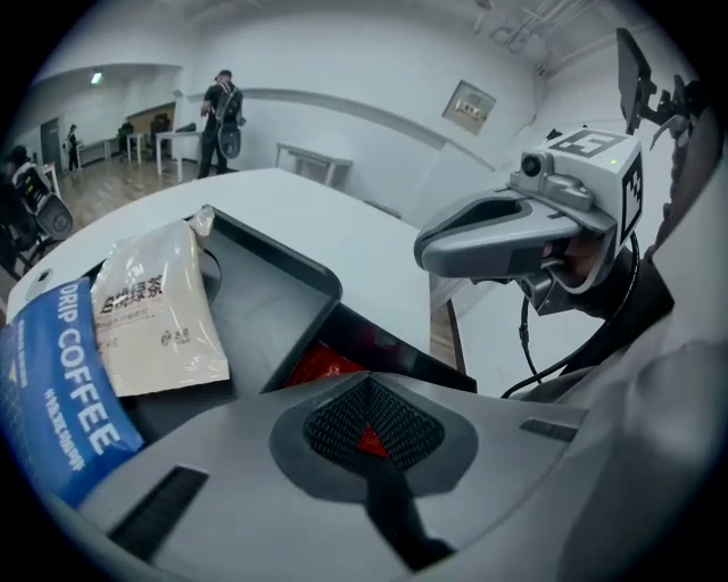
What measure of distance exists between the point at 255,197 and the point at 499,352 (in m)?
1.446

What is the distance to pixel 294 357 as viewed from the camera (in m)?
0.110

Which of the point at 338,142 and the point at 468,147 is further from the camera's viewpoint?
the point at 338,142

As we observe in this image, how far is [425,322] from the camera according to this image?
0.270 m

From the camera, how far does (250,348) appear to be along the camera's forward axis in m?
0.103

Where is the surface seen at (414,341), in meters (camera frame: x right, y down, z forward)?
(0.069, 0.076, 0.233)

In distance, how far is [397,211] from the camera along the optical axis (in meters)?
1.827

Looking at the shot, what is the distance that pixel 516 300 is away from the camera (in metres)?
0.939

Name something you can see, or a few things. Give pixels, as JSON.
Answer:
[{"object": "beige packet", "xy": [154, 313]}]

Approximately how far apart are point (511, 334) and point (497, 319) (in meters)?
0.187

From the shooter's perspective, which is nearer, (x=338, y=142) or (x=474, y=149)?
(x=474, y=149)

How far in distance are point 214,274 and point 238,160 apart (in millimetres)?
3260

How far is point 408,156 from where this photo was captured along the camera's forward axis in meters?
1.543

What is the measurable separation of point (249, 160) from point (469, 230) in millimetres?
3182

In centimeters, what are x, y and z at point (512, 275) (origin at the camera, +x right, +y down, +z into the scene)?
(8.6, -0.7, 8.3)

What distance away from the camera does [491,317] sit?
1132mm

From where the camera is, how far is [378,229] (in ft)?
1.523

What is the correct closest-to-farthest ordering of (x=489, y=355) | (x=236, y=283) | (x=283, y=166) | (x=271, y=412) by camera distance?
(x=271, y=412), (x=236, y=283), (x=489, y=355), (x=283, y=166)
